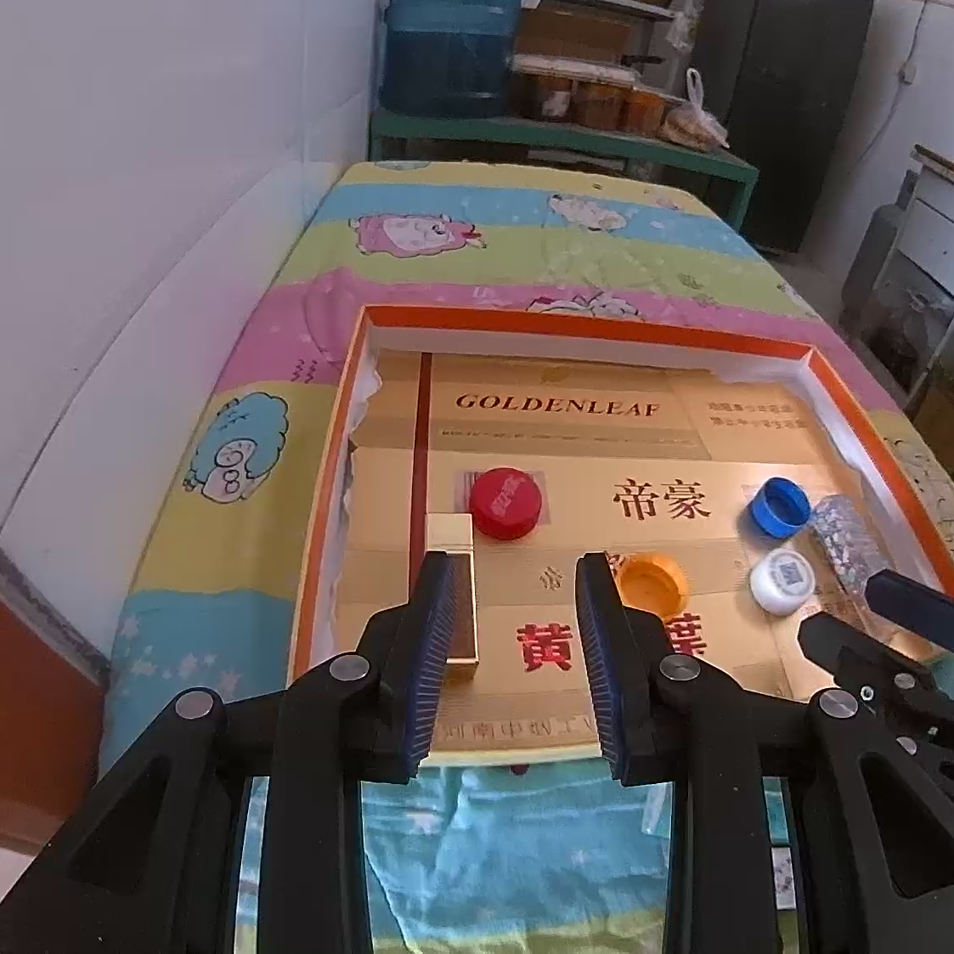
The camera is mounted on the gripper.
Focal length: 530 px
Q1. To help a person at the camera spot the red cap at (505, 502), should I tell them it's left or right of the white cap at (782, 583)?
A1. left

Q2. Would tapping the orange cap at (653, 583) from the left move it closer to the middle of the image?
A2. no

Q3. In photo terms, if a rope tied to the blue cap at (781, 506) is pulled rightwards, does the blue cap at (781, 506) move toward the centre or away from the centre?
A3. away from the centre

